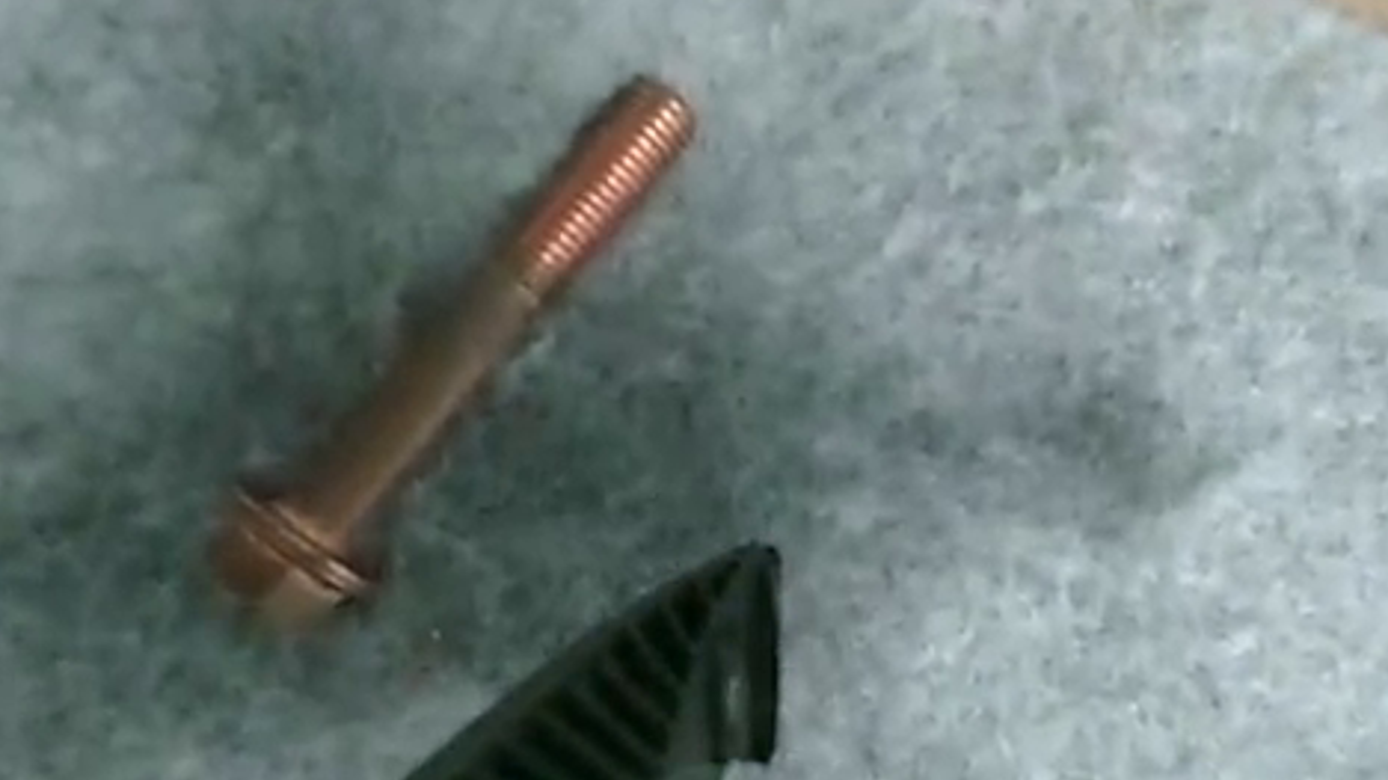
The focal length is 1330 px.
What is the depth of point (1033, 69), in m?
0.170
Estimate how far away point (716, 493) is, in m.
0.157
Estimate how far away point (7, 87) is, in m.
0.160
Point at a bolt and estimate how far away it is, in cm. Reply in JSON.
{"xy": [461, 366], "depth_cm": 15.2}
